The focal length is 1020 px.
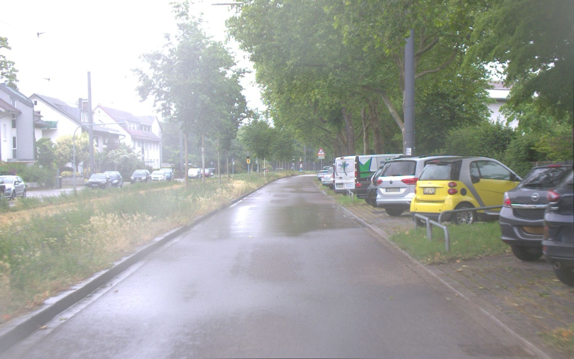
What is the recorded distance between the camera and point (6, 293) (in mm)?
10228

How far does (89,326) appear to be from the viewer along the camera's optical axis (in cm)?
958

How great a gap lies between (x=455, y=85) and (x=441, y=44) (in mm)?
14459

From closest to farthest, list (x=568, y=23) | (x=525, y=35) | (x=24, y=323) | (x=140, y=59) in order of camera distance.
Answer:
(x=24, y=323) < (x=568, y=23) < (x=525, y=35) < (x=140, y=59)

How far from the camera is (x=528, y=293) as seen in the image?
11414 mm

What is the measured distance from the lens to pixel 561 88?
2647cm

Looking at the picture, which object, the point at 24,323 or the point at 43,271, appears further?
the point at 43,271

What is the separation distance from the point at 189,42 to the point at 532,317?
1001 inches

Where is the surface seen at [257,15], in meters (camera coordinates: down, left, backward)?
(-7.01, 1.20, -45.07)

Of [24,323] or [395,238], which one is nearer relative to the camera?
[24,323]

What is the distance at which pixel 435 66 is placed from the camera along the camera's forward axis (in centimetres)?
5622

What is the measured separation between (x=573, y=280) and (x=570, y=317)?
1635mm

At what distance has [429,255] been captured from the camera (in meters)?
15.4

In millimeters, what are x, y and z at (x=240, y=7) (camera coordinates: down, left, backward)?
(-7976, 2102, -48706)

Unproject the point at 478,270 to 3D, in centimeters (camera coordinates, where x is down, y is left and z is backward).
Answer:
(127, -262, -1386)

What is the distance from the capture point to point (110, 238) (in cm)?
1736

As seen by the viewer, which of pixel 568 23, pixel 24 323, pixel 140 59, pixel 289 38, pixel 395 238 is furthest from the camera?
pixel 289 38

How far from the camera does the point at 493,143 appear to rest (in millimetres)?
44217

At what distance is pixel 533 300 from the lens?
419 inches

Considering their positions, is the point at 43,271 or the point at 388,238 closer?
the point at 43,271

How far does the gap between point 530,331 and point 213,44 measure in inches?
1009

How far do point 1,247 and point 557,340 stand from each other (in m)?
7.07

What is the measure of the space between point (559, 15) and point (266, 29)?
24961 mm
